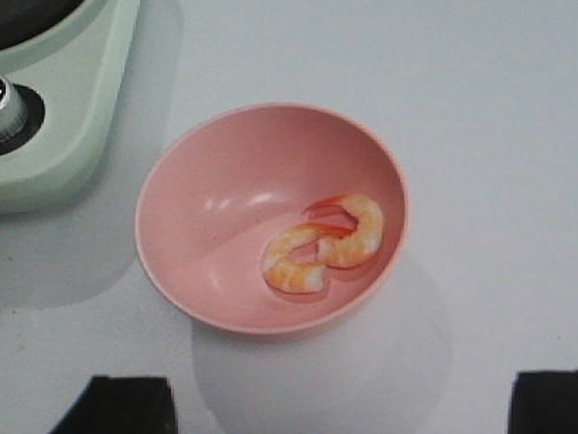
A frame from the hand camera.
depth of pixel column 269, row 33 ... 48.9 centimeters
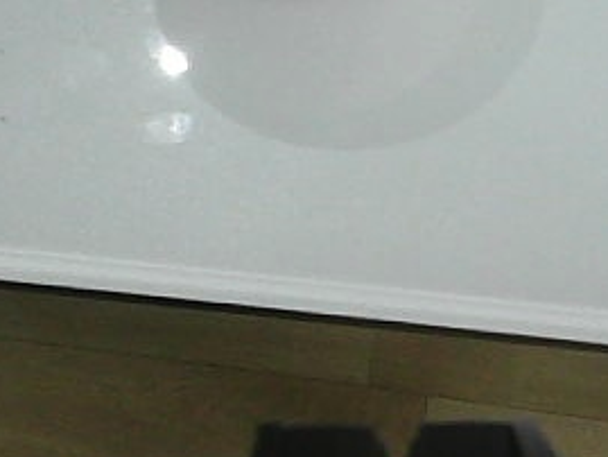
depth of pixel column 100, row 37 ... 38.6 centimeters
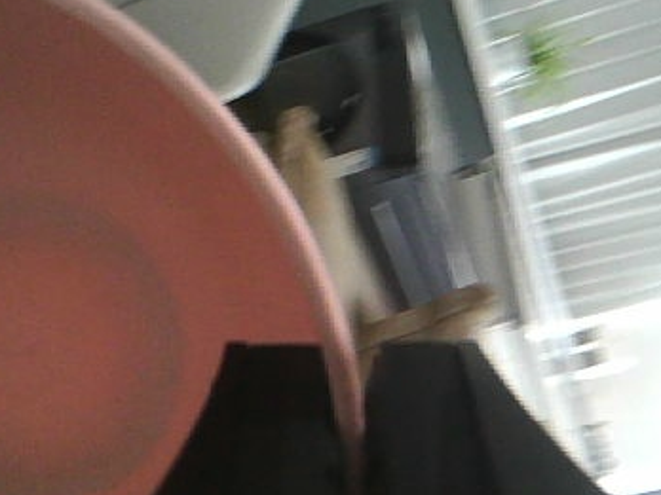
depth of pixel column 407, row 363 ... 10.6 centimeters
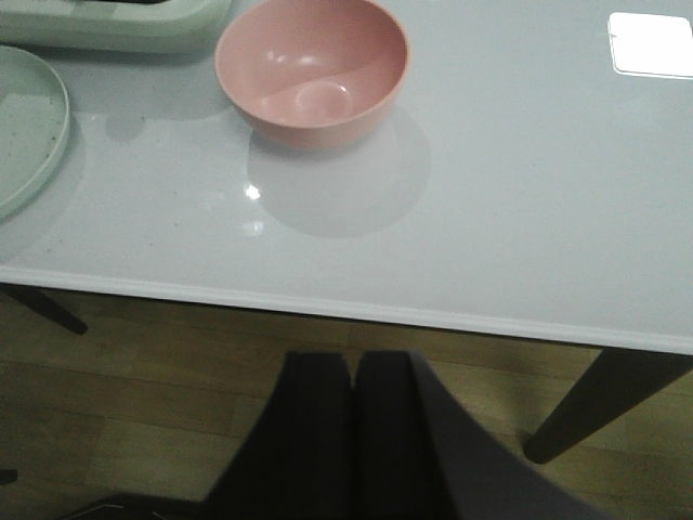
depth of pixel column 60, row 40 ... 41.4 centimeters
